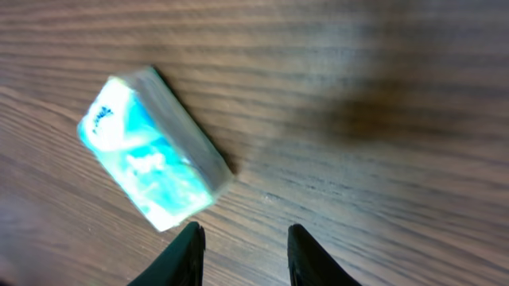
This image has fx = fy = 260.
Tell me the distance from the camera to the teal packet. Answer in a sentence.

Along the camera's viewing axis, the teal packet is 11.6 cm out.

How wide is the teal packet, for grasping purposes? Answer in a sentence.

The real width of the teal packet is roughly 5.1 cm.

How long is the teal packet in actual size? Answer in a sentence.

The true length of the teal packet, not its pixel size, is 7.2 cm.

